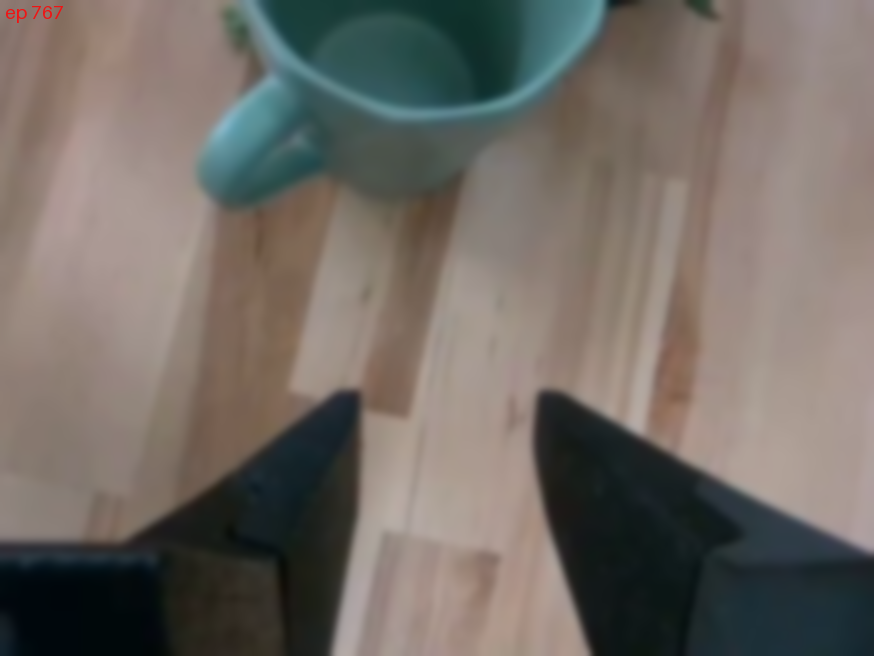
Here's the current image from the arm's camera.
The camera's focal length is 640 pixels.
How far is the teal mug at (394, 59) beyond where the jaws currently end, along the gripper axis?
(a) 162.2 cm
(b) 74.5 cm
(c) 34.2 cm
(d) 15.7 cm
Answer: d
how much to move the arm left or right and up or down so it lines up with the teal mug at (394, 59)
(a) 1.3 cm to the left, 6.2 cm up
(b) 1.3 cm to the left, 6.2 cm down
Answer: a
